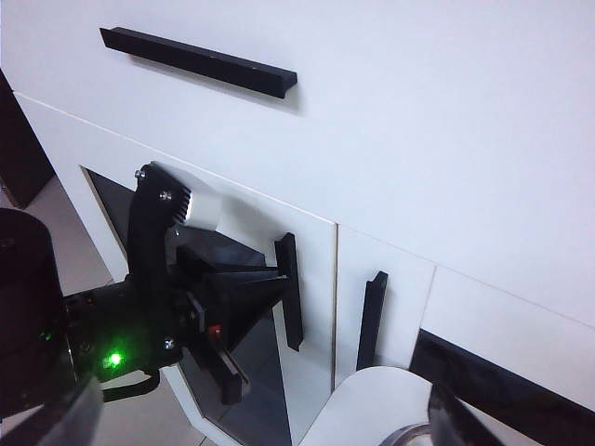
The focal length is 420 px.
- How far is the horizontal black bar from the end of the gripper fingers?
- 20.1 centimetres.
